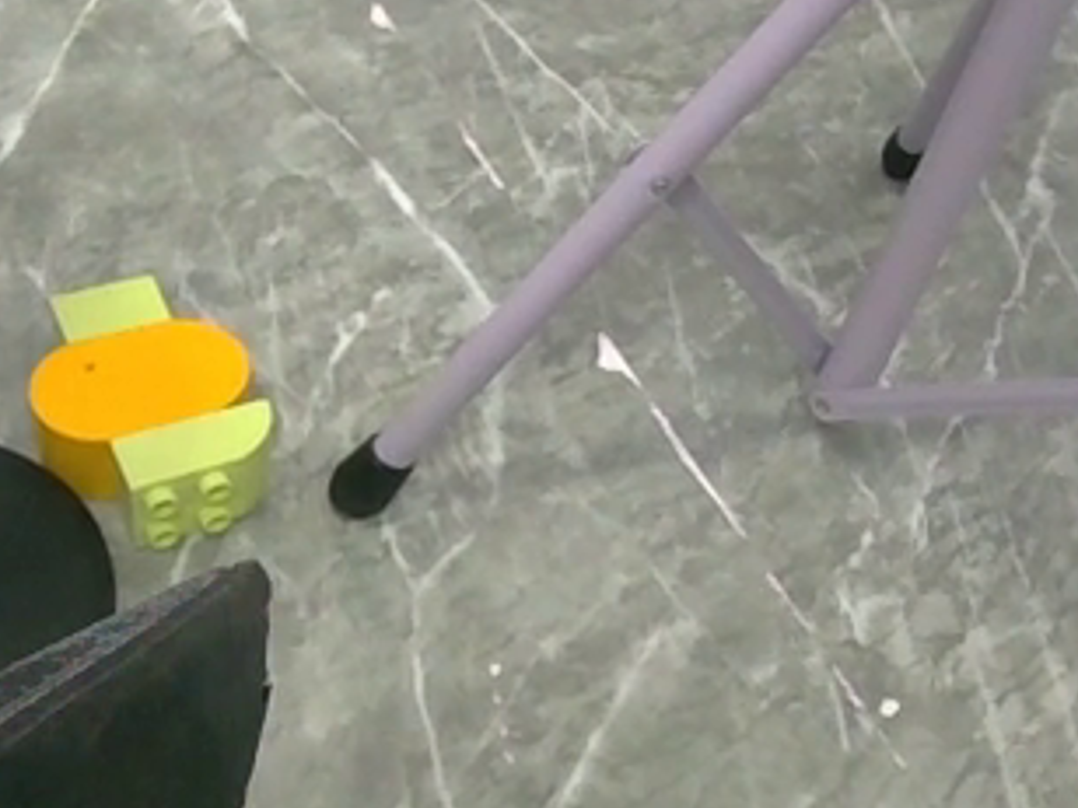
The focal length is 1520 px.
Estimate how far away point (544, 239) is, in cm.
57.9
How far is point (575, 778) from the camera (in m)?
0.450
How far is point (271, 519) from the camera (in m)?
0.475
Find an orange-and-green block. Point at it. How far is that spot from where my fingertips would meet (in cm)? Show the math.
Where the fingertips would meet: pixel (693, 610), depth ≈ 14.9 cm
Orange-and-green block: pixel (155, 424), depth ≈ 44.7 cm
Ahead = object depth - fingertip depth = 44.7 - 14.9 = 29.8 cm
Right of the fingertips ≈ -17.2 cm
Down from the fingertips ≈ -2.0 cm
Total distance = sqrt(ahead^2 + right^2 + down^2) = sqrt(29.8^2 + (-17.2)^2 + (-2.0)^2) = 34.5 cm
